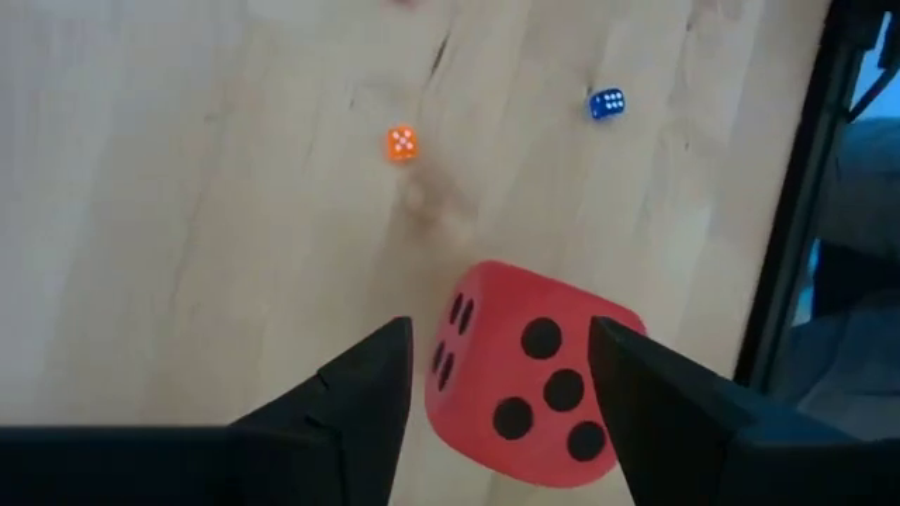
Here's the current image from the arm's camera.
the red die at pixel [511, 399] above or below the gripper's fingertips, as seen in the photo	below
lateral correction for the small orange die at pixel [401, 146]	left
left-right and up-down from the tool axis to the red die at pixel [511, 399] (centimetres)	right by 1.2, then down by 6.0
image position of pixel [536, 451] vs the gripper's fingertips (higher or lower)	lower
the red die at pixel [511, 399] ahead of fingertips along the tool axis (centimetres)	5.5
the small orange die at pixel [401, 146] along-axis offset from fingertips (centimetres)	18.4
